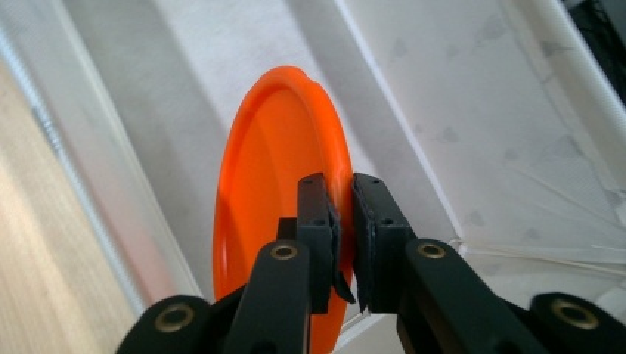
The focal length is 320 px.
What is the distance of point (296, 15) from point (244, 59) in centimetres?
8.0

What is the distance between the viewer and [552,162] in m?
0.245

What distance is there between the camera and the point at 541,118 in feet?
0.783

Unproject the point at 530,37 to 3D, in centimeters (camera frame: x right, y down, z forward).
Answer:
(15.0, -9.6, 21.9)

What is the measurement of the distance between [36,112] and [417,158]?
0.333 meters

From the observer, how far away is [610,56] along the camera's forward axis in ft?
4.960

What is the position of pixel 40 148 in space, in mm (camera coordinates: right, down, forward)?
(-230, -24, 270)

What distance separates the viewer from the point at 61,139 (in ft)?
0.349

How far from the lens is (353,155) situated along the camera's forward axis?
34.5 centimetres

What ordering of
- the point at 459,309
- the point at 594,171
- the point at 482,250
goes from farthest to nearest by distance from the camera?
the point at 482,250, the point at 594,171, the point at 459,309

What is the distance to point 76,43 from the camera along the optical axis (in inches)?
11.29

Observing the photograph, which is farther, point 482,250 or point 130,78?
point 482,250

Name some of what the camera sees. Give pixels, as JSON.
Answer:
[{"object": "orange plate", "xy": [273, 214]}]

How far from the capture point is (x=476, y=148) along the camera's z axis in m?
0.301

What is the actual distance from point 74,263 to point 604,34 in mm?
2118

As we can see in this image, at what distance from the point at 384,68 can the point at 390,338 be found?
0.939 ft

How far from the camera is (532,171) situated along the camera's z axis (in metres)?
0.262

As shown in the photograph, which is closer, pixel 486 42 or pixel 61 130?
pixel 61 130
